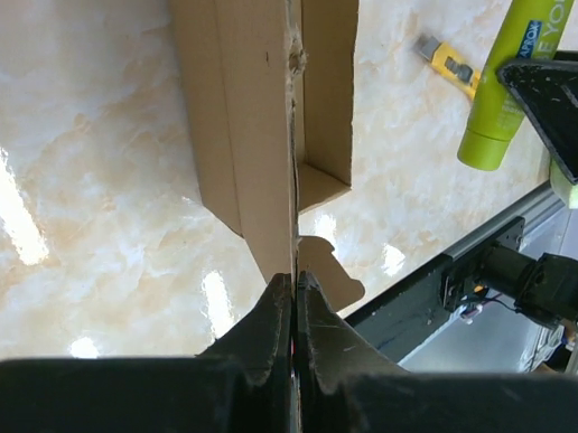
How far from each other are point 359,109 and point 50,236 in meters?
0.25

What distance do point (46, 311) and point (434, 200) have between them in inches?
15.48

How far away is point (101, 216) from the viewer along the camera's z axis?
259mm

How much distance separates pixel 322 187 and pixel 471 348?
0.58 metres

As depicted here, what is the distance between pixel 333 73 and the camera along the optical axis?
0.899 feet

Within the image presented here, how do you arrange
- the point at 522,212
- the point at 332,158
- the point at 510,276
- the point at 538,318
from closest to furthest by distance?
the point at 332,158 → the point at 538,318 → the point at 510,276 → the point at 522,212

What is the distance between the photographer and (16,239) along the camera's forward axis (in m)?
0.23

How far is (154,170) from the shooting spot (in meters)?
0.27

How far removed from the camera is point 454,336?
668 millimetres

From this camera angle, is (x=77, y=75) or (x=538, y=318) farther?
(x=538, y=318)

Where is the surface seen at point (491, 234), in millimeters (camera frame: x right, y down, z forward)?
(283, 25, 606)

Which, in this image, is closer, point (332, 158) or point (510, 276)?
point (332, 158)

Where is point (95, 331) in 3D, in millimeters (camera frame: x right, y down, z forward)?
(-127, 76, 284)

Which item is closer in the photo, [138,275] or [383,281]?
[138,275]

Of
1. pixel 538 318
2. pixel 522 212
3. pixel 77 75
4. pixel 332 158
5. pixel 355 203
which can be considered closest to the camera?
pixel 77 75

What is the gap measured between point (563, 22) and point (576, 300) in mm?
378

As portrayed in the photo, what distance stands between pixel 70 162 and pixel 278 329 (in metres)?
0.19

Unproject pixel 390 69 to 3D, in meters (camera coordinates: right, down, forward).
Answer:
(0.085, -0.123, 0.369)

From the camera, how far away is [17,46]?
0.673 feet

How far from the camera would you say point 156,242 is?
0.29 metres

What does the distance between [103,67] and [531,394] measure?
248mm

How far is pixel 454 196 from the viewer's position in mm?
518

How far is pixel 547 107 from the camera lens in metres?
0.25
